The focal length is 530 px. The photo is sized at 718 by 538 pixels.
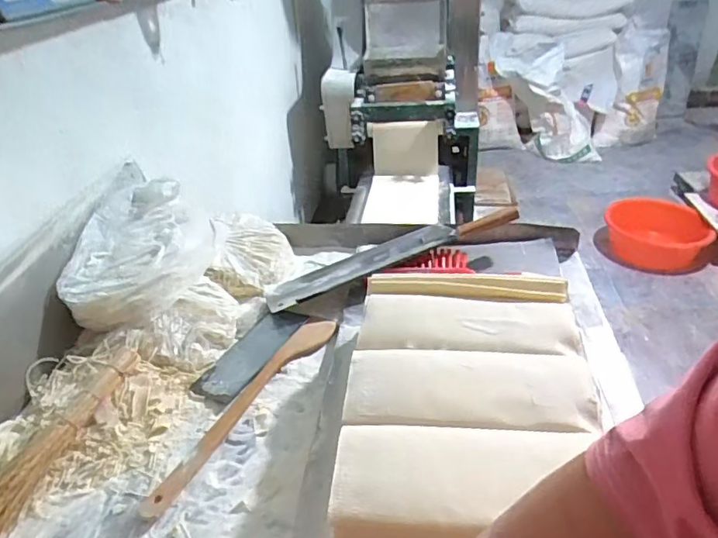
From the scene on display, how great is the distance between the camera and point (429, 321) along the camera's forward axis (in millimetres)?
653

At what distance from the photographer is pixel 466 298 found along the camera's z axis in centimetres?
69.8

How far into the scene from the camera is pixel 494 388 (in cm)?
55.1

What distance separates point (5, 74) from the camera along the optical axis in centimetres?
69.9

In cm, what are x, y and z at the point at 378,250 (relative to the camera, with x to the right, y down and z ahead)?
(3.6, -3.5, 98.1)

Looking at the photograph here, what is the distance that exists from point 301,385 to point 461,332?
0.831 feet

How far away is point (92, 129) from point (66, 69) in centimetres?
10.9

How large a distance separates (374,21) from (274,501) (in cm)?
222.8

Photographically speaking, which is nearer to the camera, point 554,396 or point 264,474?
point 554,396

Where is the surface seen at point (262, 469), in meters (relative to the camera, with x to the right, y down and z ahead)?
(-0.115, 0.238, 0.632)

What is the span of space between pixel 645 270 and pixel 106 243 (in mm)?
2414

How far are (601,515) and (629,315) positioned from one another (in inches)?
87.03

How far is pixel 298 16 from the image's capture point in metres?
2.16

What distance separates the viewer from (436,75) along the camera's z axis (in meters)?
2.25

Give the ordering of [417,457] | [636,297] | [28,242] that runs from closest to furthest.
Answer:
[417,457]
[28,242]
[636,297]

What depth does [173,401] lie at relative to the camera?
721 millimetres

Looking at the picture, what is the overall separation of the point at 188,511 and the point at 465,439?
0.32m

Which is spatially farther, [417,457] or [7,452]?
[7,452]

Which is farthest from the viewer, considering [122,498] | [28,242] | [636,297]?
[636,297]

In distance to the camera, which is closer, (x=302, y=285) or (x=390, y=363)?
(x=390, y=363)

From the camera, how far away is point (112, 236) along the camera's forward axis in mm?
874

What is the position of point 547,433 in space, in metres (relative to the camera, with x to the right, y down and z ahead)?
(0.183, 0.160, 0.516)

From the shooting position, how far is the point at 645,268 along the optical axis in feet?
8.22
